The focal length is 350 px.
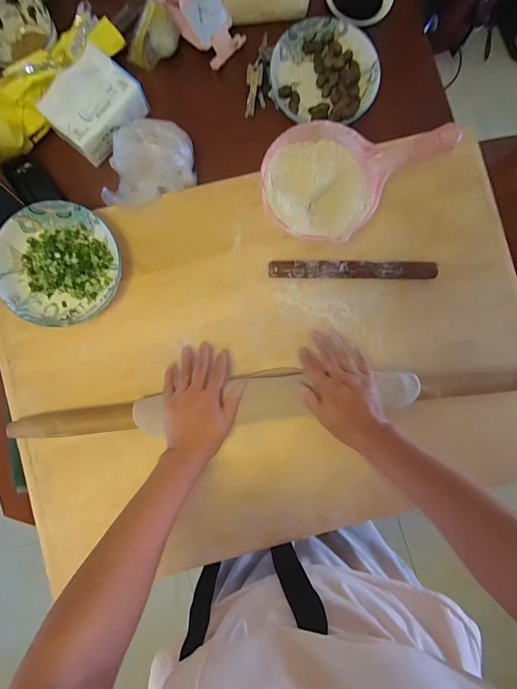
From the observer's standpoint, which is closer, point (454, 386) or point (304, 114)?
point (454, 386)

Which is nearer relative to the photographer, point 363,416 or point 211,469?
point 363,416

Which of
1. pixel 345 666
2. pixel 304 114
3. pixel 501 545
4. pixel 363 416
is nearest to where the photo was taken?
pixel 345 666

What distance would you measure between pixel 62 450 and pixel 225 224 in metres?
0.420

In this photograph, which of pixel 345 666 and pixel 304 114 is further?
pixel 304 114

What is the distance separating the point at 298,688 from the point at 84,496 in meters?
0.417

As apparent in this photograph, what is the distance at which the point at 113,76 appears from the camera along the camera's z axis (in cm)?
51.9

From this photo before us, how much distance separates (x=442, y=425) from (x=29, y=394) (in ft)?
2.063

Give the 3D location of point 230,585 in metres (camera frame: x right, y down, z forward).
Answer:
(-0.042, 0.360, 0.525)

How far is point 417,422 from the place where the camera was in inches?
21.85

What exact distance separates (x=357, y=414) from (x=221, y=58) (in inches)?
23.80

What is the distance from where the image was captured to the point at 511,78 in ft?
4.374

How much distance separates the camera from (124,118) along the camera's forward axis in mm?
542

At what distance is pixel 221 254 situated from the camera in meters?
0.545

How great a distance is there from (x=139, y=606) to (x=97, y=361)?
31.3 centimetres

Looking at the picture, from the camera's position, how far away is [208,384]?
0.474 metres

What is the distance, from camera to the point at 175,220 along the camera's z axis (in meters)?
0.536

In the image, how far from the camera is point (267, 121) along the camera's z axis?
0.584 metres

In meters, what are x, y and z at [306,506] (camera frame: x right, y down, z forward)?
(0.072, 0.245, 0.532)

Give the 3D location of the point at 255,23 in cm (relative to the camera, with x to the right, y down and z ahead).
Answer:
(-0.4, -53.6, 58.7)

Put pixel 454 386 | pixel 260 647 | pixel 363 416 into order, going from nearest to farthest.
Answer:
pixel 260 647
pixel 363 416
pixel 454 386

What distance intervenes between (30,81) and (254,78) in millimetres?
333

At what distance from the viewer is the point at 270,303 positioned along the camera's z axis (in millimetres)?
540
